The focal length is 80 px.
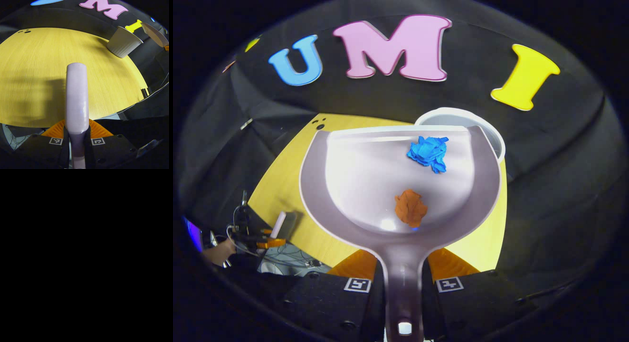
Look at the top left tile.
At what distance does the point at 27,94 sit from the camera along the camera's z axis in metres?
0.14

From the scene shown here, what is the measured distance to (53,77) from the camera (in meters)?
0.20

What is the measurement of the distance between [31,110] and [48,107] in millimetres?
43

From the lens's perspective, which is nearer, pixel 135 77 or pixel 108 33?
pixel 135 77

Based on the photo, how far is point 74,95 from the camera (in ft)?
0.35

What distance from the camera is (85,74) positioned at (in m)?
0.13

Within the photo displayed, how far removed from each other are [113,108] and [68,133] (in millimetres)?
188

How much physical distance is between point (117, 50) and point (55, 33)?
0.41 meters

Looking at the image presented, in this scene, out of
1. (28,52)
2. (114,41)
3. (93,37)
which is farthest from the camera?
(93,37)

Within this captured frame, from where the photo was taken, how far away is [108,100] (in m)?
0.24

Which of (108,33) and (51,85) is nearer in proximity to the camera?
(51,85)

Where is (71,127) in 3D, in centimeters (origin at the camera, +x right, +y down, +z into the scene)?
(-1.7, 7.0, 8.9)

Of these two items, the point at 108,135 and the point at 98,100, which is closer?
the point at 108,135

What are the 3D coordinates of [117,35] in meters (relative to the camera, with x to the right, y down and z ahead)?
(0.221, -0.352, 0.348)

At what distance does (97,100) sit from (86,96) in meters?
0.12

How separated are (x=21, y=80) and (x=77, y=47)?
0.30 m

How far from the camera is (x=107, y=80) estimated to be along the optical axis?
282mm

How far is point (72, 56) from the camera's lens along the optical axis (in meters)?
0.28

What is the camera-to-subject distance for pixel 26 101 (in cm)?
13.5

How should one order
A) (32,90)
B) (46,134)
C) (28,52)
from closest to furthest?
(46,134) < (32,90) < (28,52)

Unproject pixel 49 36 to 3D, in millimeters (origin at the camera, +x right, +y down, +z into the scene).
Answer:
(-184, -309, 301)

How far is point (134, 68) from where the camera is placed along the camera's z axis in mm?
507

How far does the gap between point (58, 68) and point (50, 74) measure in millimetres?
39
